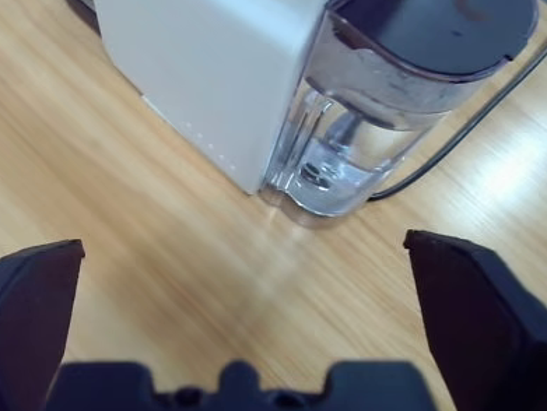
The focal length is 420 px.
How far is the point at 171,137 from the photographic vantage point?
0.341 metres

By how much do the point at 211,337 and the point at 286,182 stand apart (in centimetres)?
12.1

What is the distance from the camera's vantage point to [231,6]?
0.219 metres

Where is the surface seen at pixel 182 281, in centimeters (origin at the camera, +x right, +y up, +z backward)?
(-6.5, -5.4, -28.9)

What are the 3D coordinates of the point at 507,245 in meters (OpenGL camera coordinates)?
(0.193, -0.034, -0.361)

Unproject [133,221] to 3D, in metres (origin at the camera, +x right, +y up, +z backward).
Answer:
(-0.104, -0.012, -0.302)

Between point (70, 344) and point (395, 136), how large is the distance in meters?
0.233

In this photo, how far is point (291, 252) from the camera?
0.317 metres

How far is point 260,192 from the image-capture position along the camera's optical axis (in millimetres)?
326

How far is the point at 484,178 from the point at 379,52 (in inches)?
9.87

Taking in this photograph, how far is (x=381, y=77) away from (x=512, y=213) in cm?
25.2

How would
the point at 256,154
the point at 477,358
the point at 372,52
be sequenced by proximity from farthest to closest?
the point at 256,154
the point at 372,52
the point at 477,358

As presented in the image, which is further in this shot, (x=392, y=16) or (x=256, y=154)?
(x=256, y=154)

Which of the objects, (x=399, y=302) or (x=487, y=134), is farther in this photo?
(x=487, y=134)

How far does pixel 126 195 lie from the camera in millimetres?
310

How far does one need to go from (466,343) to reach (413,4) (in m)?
0.157

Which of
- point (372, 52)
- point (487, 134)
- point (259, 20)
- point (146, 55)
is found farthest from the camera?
point (487, 134)

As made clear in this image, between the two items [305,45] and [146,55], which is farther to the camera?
[146,55]

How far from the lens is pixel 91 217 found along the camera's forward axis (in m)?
0.296

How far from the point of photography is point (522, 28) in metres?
0.206

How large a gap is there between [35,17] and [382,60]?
1.070 ft

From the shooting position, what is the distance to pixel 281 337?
0.285 m

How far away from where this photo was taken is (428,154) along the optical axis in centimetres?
38.6
